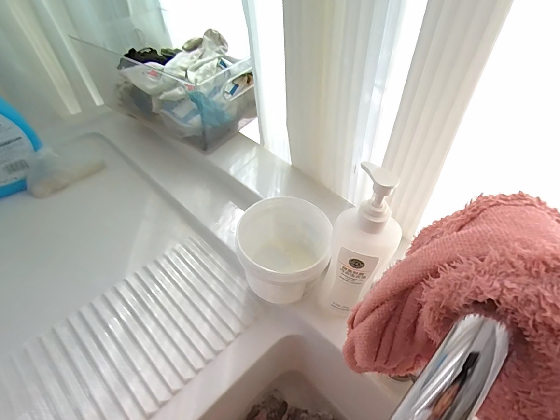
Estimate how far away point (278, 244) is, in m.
0.395
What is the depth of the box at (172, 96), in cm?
66.2
